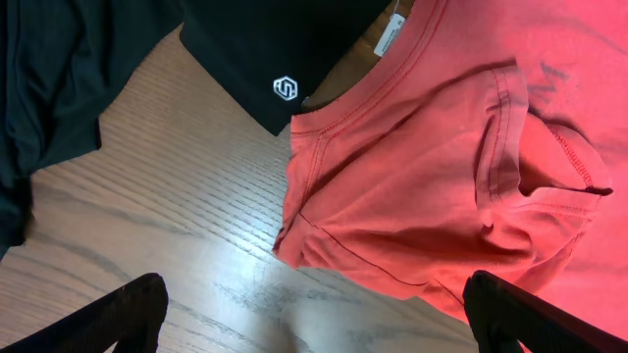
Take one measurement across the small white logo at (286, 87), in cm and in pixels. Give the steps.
Real size ≈ 1.9 cm
Edge pixels: (275, 79), (296, 95)
Size in the image = √((296 − 275)² + (95 − 79)²) = 26 px
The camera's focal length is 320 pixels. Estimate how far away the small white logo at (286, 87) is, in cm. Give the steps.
Depth = focal length × real size / size in the image = 320 × 1.9 / 26 = 23.4 cm
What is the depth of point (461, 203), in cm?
24.5
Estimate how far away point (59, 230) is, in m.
0.263
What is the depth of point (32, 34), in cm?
21.3
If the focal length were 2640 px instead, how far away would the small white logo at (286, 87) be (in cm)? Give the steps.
Depth = focal length × real size / size in the image = 2640 × 1.9 / 26 = 192.9 cm
